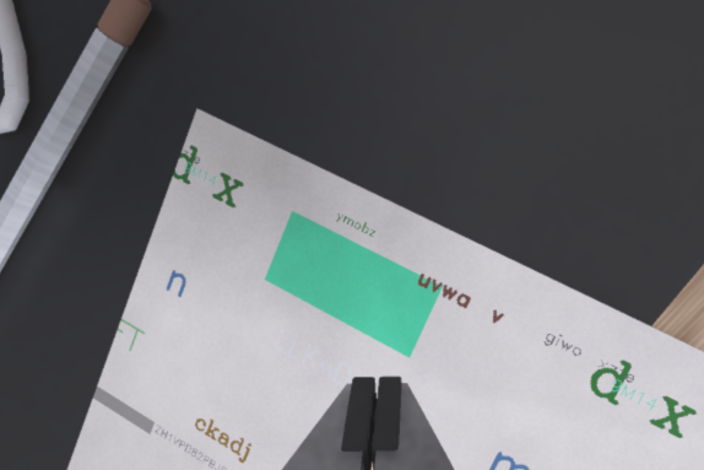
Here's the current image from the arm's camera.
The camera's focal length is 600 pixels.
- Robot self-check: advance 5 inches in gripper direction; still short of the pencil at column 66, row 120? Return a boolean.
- false
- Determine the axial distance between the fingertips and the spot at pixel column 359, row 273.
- about 1.6 inches
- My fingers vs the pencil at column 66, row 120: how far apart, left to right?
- 3.7 inches to the left
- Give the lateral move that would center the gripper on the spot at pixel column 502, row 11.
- 1.2 inches to the right
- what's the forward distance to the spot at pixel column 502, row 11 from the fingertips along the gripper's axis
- about 2.3 inches
